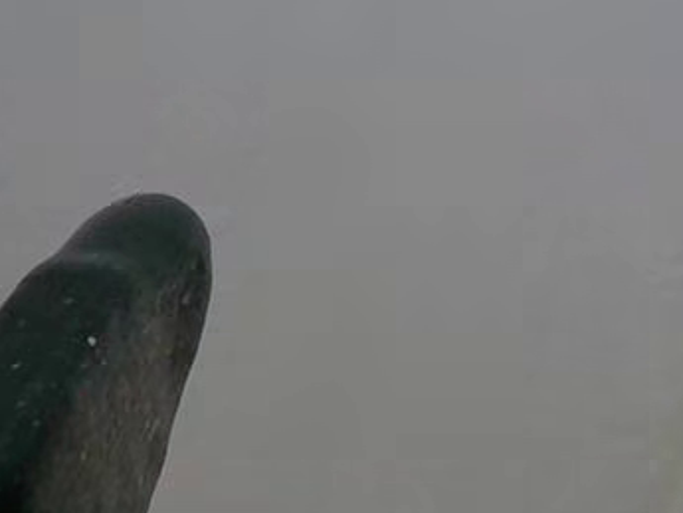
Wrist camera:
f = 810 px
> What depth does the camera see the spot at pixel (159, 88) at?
27.8 cm
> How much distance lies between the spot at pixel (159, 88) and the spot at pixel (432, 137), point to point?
10.0 cm
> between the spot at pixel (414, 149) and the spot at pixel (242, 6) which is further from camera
The spot at pixel (414, 149)
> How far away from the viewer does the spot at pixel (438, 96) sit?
28.7 cm
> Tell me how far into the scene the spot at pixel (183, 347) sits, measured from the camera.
9.9 cm
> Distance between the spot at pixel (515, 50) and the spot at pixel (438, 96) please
3.2 cm
